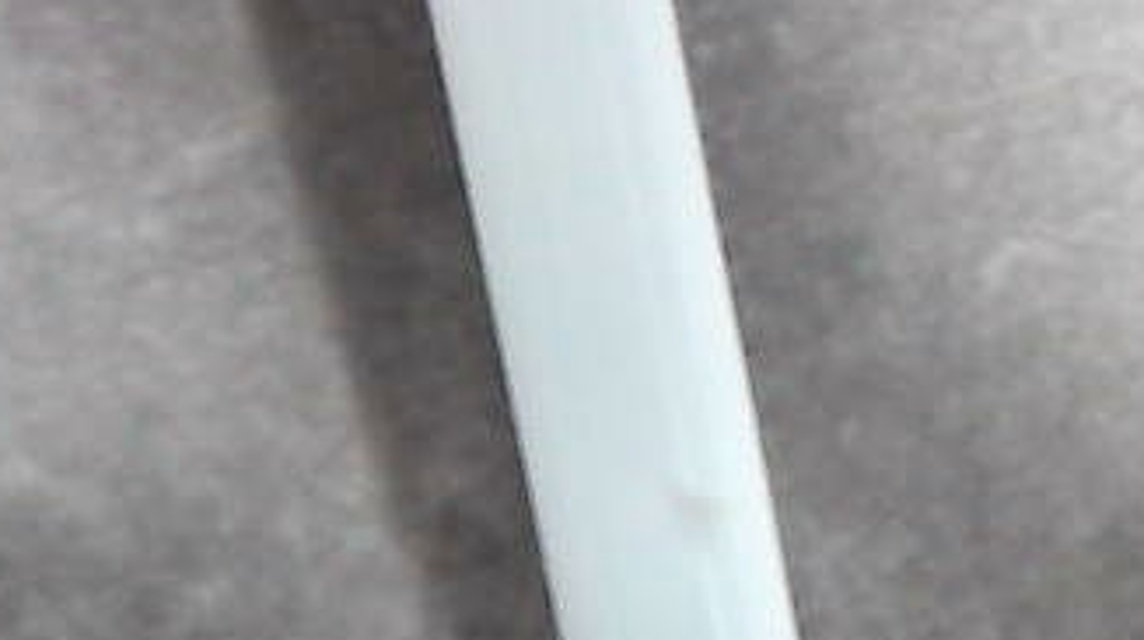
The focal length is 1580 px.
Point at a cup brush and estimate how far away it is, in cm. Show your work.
Pixel: (627, 480)
Endpoints: (540, 548), (770, 503)
Apparent span = √((770 - 540)² + (548 - 503)²) = 234 px
True span ≈ 1.8 cm
Depth = focal length × true span / apparent span = 1580 × 1.8 / 234 = 12.2 cm
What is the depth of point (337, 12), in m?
0.141
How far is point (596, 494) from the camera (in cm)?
12.2
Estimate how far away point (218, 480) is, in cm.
13.8
